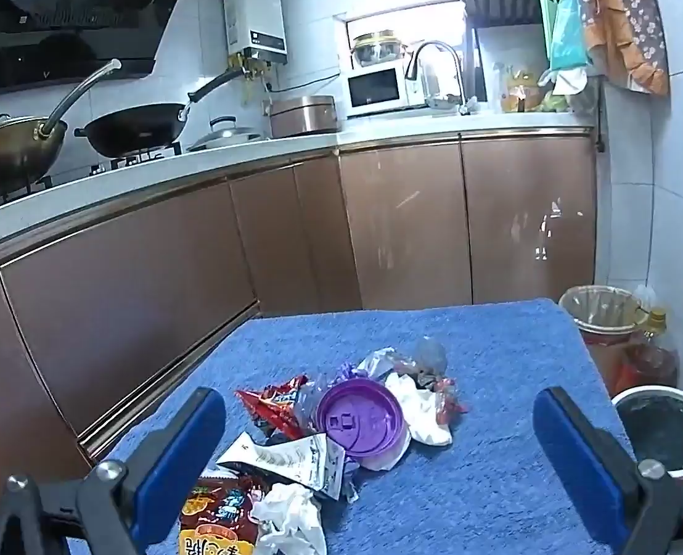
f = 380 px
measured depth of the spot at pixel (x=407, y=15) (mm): 1583
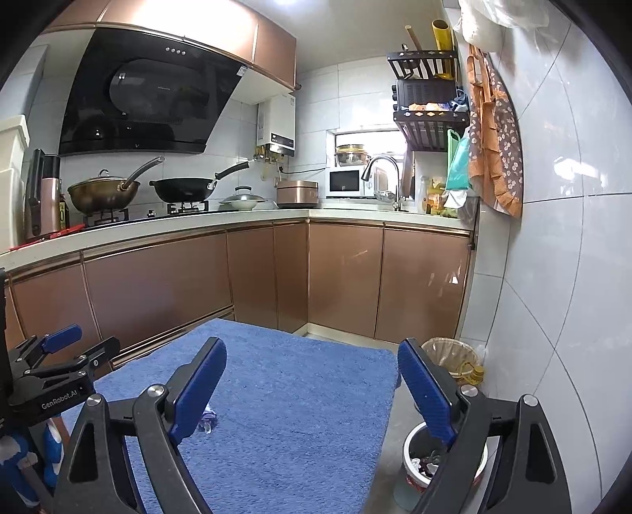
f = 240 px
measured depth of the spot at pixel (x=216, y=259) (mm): 889
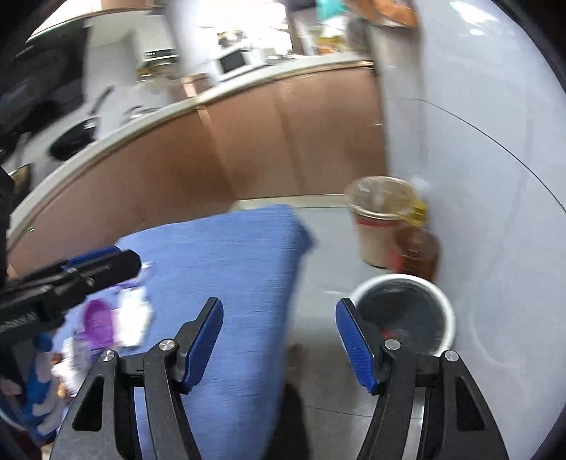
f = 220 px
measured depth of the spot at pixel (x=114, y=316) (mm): 265
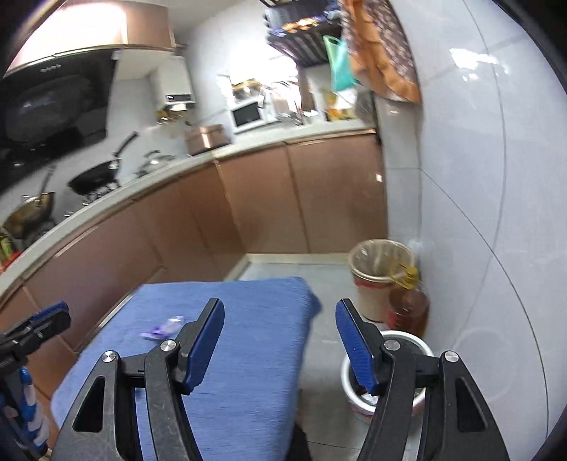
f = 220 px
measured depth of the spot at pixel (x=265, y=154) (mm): 1075
